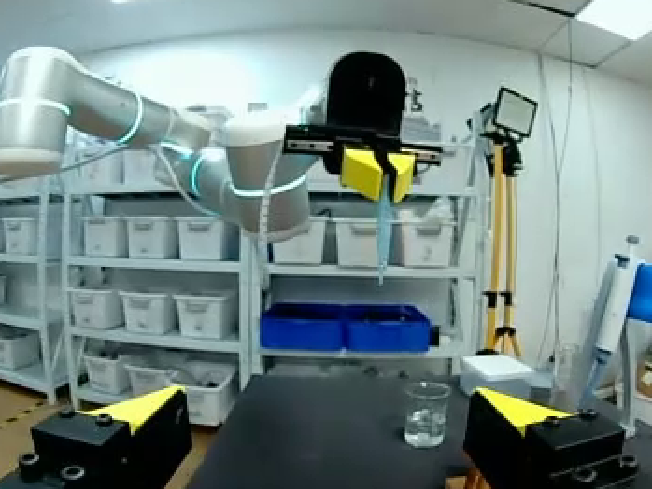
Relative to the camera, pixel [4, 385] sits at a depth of 2.0 m.
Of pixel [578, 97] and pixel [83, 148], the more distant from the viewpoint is pixel [578, 97].
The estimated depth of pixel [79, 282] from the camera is 2.4 m.
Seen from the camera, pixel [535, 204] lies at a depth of 2.5 m.
